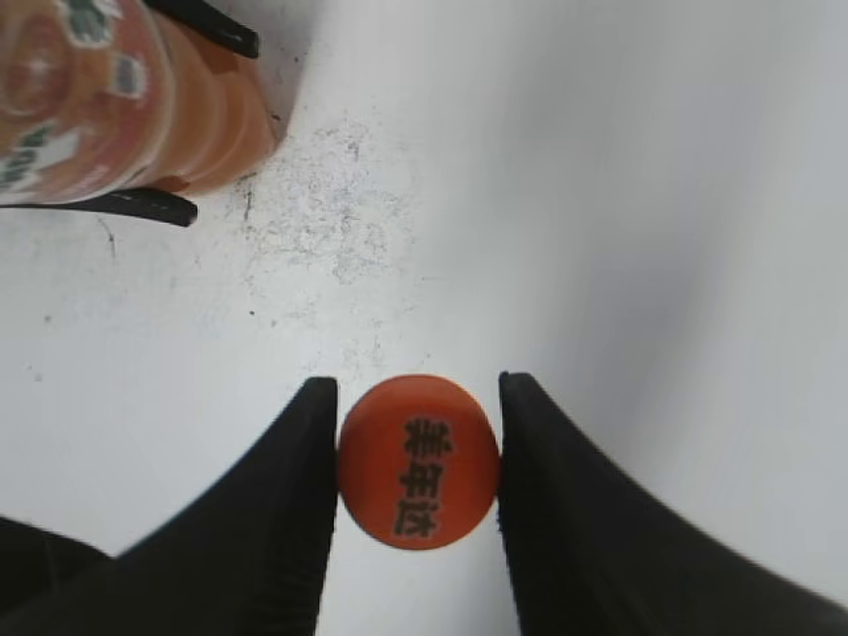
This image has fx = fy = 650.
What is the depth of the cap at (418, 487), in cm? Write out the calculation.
Actual span ≈ 3.0 cm
Opposite edges: (418, 375), (418, 550)
Apparent span = 550 - 375 = 175 px
Distance = focal length * actual span / apparent span = 650 * 3.0 / 175 = 11.1 cm
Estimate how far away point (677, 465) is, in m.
0.272
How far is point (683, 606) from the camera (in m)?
0.058
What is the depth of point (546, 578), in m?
0.083
